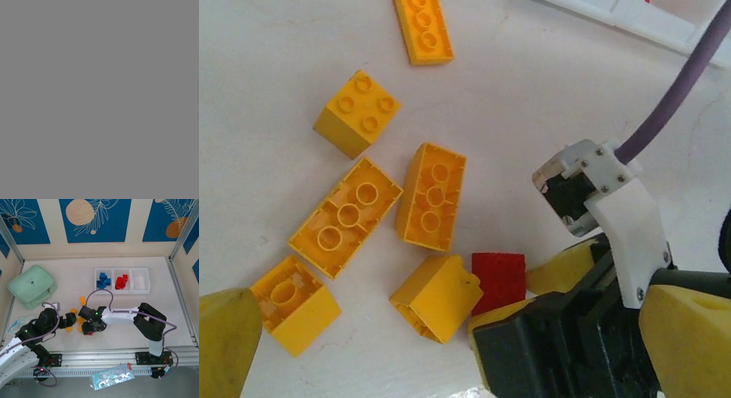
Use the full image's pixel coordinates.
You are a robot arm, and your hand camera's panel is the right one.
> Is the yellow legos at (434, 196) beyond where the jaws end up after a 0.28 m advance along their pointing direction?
no
